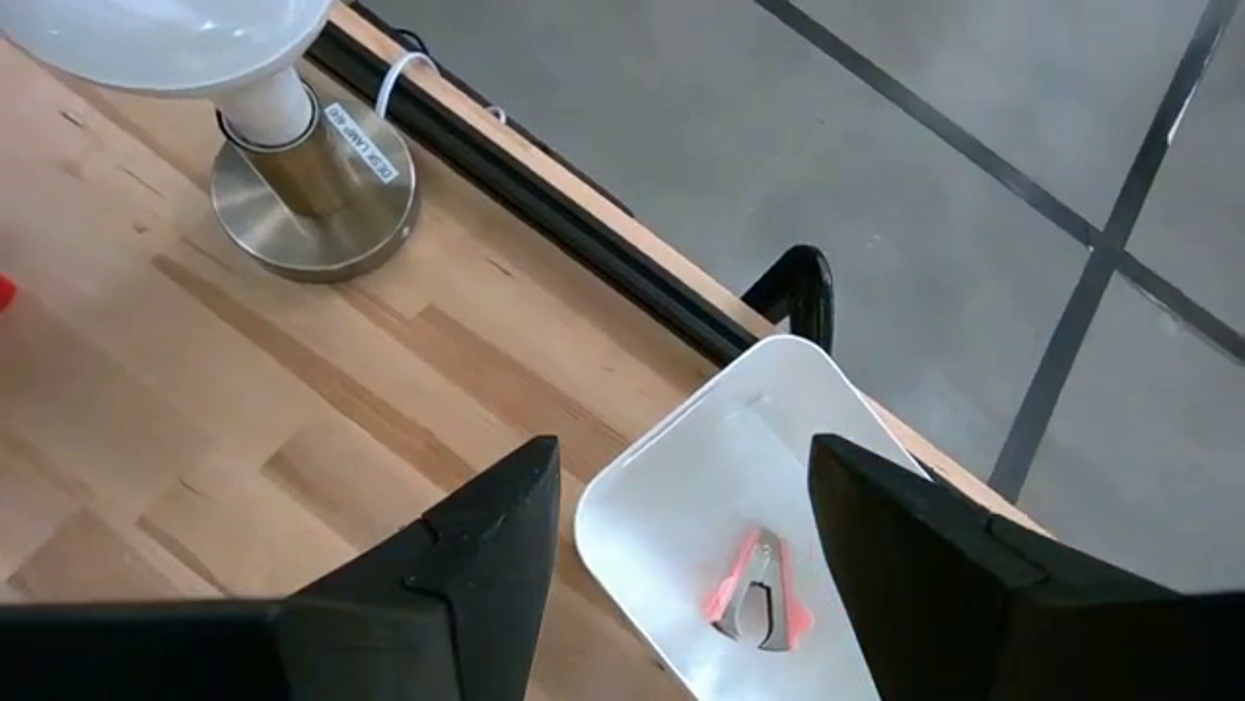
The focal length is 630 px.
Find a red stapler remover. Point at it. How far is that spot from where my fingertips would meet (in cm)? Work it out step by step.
Where the fingertips would meet: pixel (695, 456), depth ≈ 10.9 cm
Red stapler remover: pixel (763, 563), depth ≈ 31.2 cm
Ahead = object depth − fingertip depth = 31.2 − 10.9 = 20.3 cm
Right of the fingertips ≈ 5.4 cm
Down from the fingertips ≈ 8.8 cm
Distance = √(ahead² + right² + down²) = √(20.3² + 5.4² + 8.8²) = 22.8 cm
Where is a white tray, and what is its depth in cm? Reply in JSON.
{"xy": [707, 479], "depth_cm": 33.0}
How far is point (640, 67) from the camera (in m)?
1.495
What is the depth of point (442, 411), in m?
0.318
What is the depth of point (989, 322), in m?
1.472
